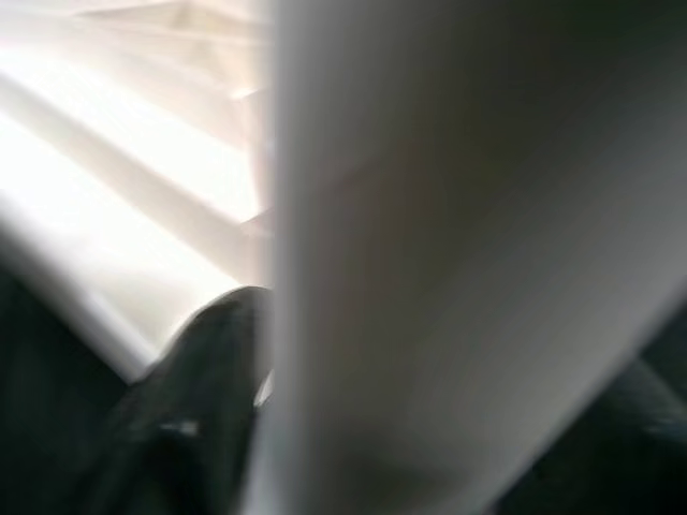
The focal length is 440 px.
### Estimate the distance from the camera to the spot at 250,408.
2.8 in

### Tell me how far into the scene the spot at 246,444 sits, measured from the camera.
2.8 in

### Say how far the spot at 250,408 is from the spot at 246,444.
0.2 in

